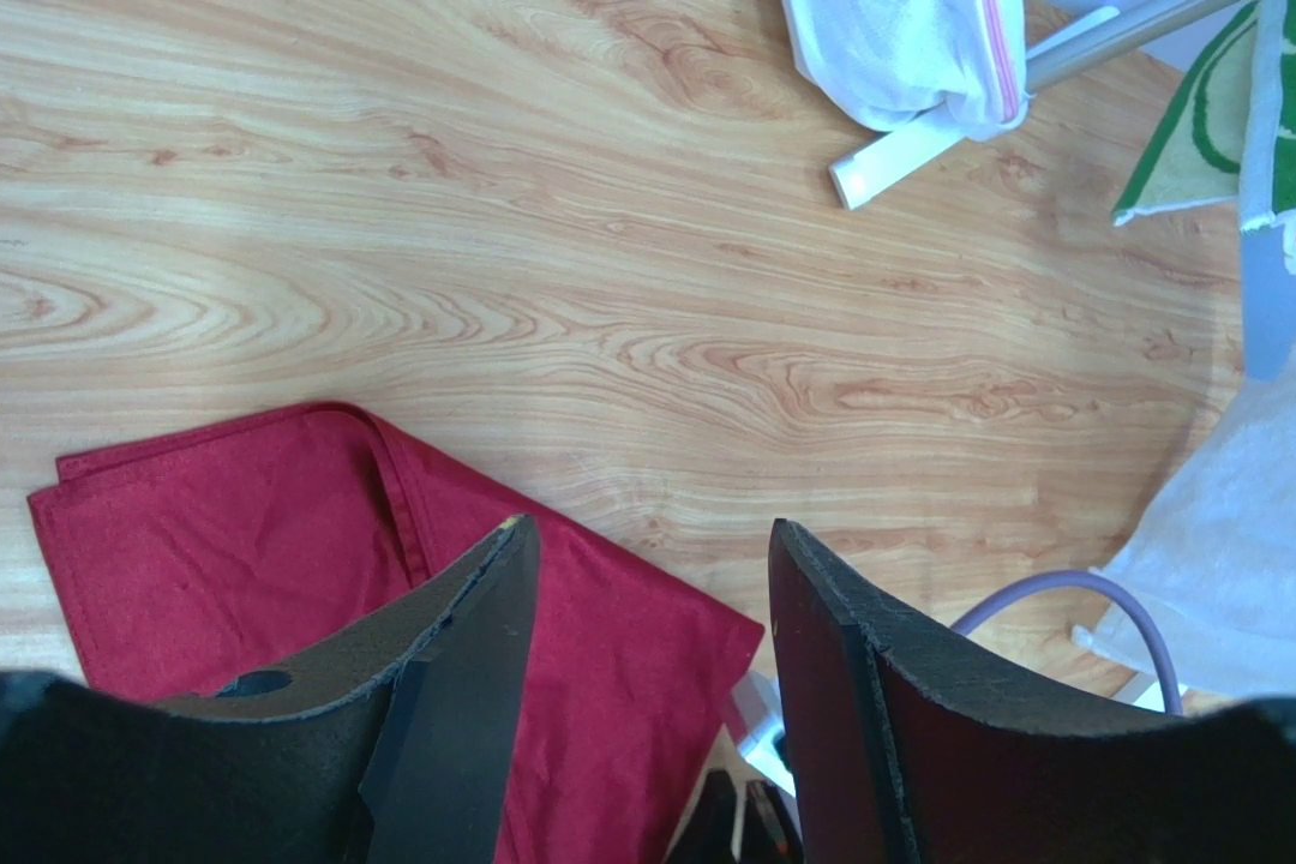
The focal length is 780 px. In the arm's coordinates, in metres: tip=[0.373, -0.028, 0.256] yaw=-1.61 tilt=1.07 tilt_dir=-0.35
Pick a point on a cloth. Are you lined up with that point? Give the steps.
Cloth: at (238, 532)
Where the gripper would land if lowered straight down: (399, 530)
Gap right in the picture ≈ -0.067 m
Gap up in the picture ≈ -0.002 m
Picture right, in the arm's axes = (cos(yaw), sin(yaw)) = (cos(-1.61), sin(-1.61)) = (-0.039, -0.999)
Picture up, in the arm's axes = (-sin(yaw), cos(yaw)) = (0.999, -0.039)
Move = gap right * picture right + gap up * picture up = -0.067 * (-0.039, -0.999) + (-0.002) * (0.999, -0.039) = (0.001, 0.067) m
Goal = tip + move = (0.373, -0.028) + (0.001, 0.067) = (0.374, 0.039) m
Length of the move = sqrt(0.001^2 + 0.067^2) = 0.067 m
Lined up (within 0.02 m)? 0.067 >= 0.02, so no
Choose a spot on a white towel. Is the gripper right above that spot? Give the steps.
White towel: at (899, 58)
Where the gripper would land if lowered straight down: (399, 530)
Gap right in the picture ≈ 0.248 m
Gap up in the picture ≈ 0.270 m
Picture right, in the arm's axes = (cos(yaw), sin(yaw)) = (cos(-1.61), sin(-1.61)) = (-0.039, -0.999)
Picture up, in the arm's axes = (-sin(yaw), cos(yaw)) = (0.999, -0.039)
Move = gap right * picture right + gap up * picture up = 0.248 * (-0.039, -0.999) + 0.270 * (0.999, -0.039) = (0.260, -0.258) m
Goal = tip + move = (0.373, -0.028) + (0.260, -0.258) = (0.633, -0.286) m
Length of the move = sqrt(0.260^2 + (-0.258)^2) = 0.366 m
Lined up (within 0.02 m)? 0.366 >= 0.02, so no
